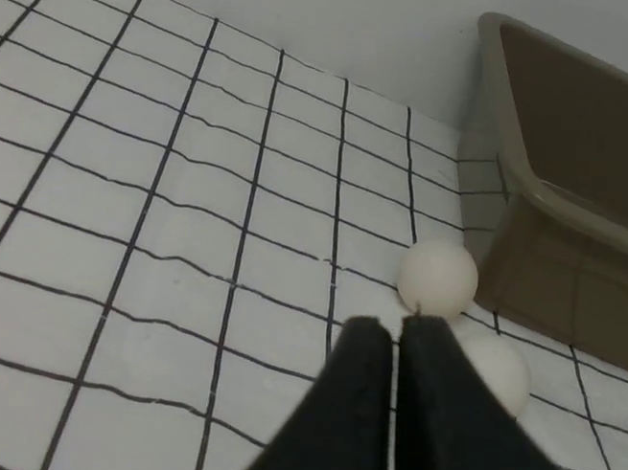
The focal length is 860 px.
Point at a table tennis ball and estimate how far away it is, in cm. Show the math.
Pixel: (438, 276)
Edges: (400, 269), (475, 288)
Span in the image = sqrt((475 - 400)**2 + (288 - 269)**2) = 77 px
Actual span ~ 3.9 cm
Distance = focal length * actual span / span in the image = 860 * 3.9 / 77 = 43.6 cm
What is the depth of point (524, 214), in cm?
41.3
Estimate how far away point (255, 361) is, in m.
0.357
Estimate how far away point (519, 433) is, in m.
0.085
